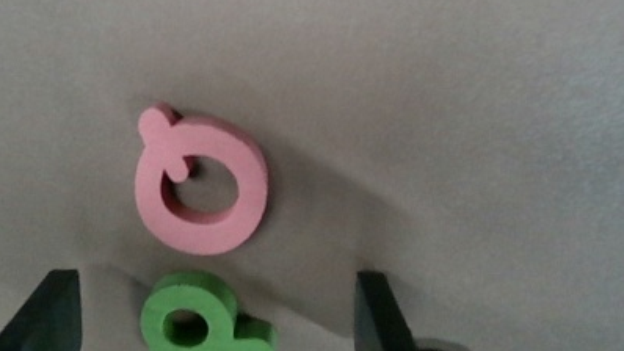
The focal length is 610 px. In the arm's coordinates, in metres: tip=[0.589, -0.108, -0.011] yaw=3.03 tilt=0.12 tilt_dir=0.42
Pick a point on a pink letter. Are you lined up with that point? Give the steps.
Pink letter: pixel (203, 184)
Where the gripper would land: (216, 317)
Error right in the picture ~ -0.001 m
Error up in the picture ~ 0.039 m
Picture right, in the arm's axes = (cos(yaw), sin(yaw)) = (cos(3.03), sin(3.03)) = (-0.994, 0.111)
Picture up, in the arm's axes = (-sin(yaw), cos(yaw)) = (-0.111, -0.994)
Move = error right * picture right + error up * picture up = -0.001 * (-0.994, 0.111) + 0.039 * (-0.111, -0.994) = (-0.003, -0.039) m
New position = tip + move = (0.589, -0.108) + (-0.003, -0.039) = (0.586, -0.147) m
Distance to move = sqrt((-0.003)**2 + (-0.039)**2) = 0.039 m
Lined up (within 0.02 m)? 0.039 >= 0.02, so no
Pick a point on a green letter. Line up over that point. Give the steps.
Green letter: pixel (203, 325)
Where the gripper would land: (216, 317)
Error right in the picture ~ -0.003 m
Error up in the picture ~ 0.001 m
Picture right, in the arm's axes = (cos(yaw), sin(yaw)) = (cos(3.03), sin(3.03)) = (-0.994, 0.111)
Picture up, in the arm's axes = (-sin(yaw), cos(yaw)) = (-0.111, -0.994)
Move = error right * picture right + error up * picture up = -0.003 * (-0.994, 0.111) + 0.001 * (-0.111, -0.994) = (0.003, -0.001) m
New position = tip + move = (0.589, -0.108) + (0.003, -0.001) = (0.592, -0.109) m
Distance to move = sqrt(0.003**2 + (-0.001)**2) = 0.003 m
Lined up to begin with (within 0.02 m)? 0.003 < 0.02, so yes
